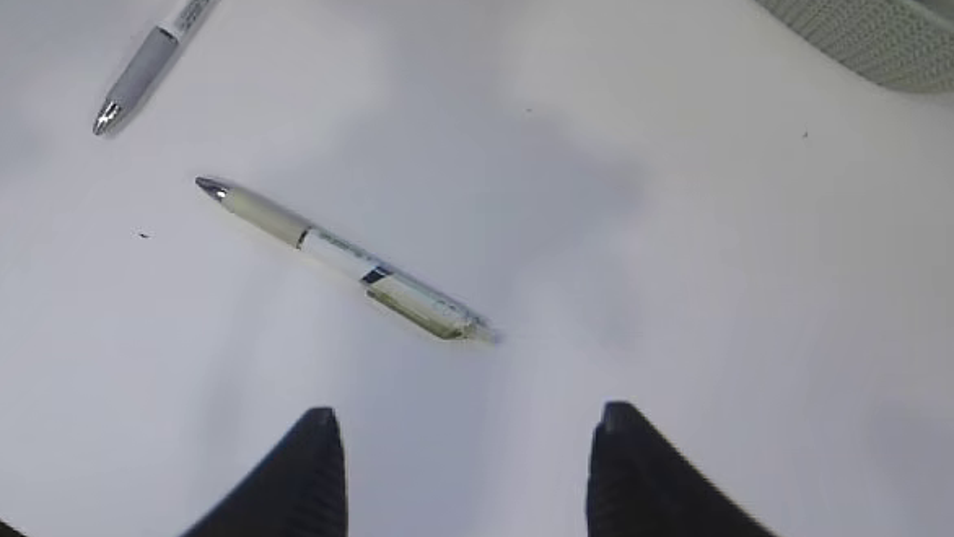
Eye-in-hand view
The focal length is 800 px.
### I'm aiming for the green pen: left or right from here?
left

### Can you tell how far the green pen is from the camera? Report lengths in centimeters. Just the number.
35.0

